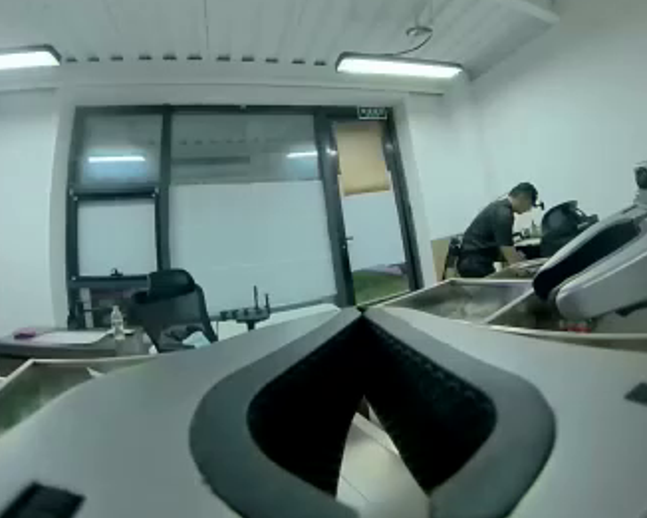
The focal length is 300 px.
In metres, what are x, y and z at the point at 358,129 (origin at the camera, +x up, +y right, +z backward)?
(1.558, 0.405, -3.394)

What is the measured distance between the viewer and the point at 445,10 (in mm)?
1906

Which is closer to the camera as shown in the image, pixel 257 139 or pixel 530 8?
pixel 530 8

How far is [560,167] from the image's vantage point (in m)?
2.376

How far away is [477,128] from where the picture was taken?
10.528ft

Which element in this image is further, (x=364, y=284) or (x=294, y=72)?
(x=364, y=284)

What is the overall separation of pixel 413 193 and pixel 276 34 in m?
2.401

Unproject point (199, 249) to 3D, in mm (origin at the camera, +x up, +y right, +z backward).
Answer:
(59, -1220, -2969)

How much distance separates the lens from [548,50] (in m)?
1.979

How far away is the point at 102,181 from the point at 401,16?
332.2 cm

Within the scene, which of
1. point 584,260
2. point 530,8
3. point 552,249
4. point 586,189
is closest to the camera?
point 584,260

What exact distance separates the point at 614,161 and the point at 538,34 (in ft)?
5.091

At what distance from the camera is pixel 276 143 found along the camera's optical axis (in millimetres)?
3130

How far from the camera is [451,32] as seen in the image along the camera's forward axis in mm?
2238

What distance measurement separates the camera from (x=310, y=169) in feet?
10.666

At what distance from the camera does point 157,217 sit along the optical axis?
277.5 centimetres

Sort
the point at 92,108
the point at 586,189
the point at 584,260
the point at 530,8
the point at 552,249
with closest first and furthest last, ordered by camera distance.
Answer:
the point at 584,260 < the point at 552,249 < the point at 530,8 < the point at 586,189 < the point at 92,108

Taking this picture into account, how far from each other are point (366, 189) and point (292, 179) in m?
0.884

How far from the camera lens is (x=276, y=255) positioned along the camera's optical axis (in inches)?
125.19

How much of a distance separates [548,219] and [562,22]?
2.243 metres

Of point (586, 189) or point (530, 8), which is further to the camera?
point (586, 189)

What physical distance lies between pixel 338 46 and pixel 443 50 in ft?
4.052

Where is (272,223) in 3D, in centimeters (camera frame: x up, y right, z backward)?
(35.9, -53.2, -315.9)
